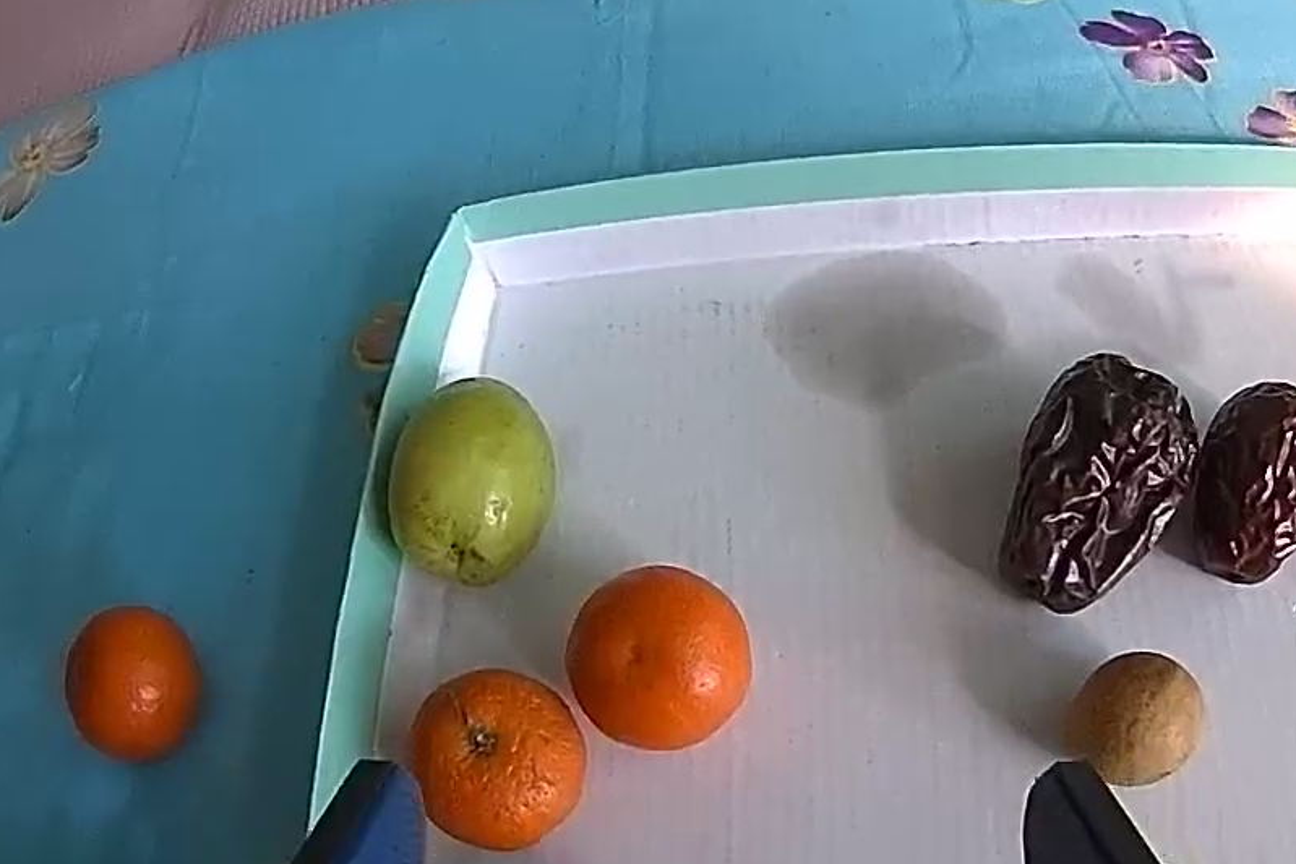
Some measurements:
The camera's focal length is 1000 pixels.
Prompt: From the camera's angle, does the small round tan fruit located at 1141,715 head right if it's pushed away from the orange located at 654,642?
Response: yes

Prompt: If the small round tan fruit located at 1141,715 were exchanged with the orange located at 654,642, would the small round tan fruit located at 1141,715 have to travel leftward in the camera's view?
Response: yes

